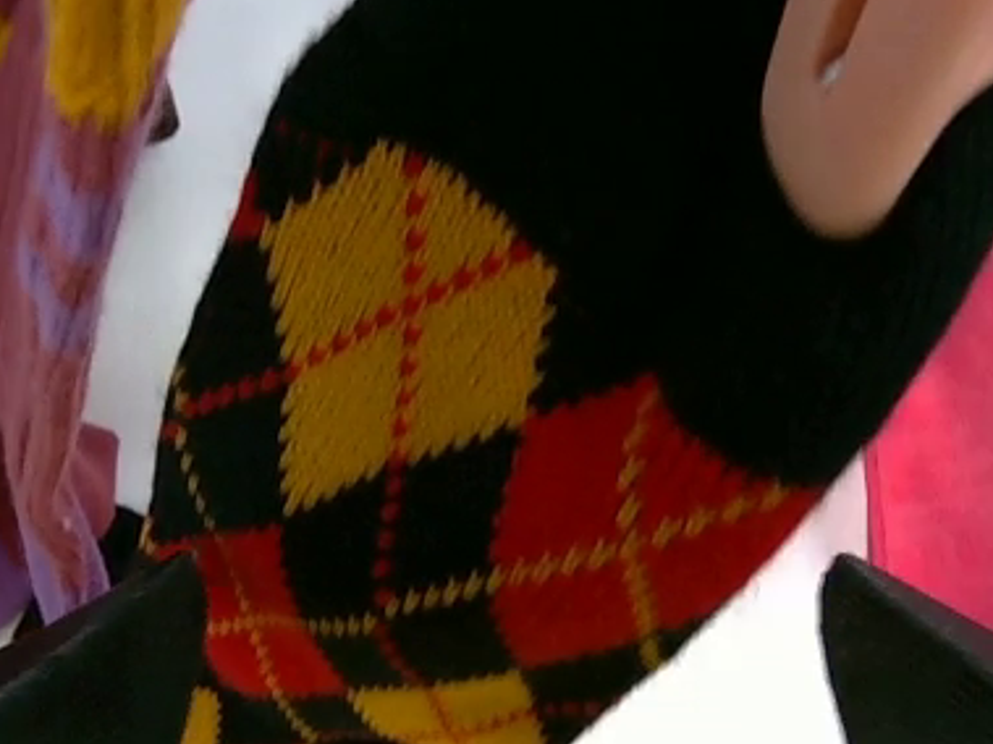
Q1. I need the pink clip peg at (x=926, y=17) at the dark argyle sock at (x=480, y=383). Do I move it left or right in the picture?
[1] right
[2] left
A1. 2

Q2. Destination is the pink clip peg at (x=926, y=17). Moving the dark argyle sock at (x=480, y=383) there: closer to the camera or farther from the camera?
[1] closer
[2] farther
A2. 1

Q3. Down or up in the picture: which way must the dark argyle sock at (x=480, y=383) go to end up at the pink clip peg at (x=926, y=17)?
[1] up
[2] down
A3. 1

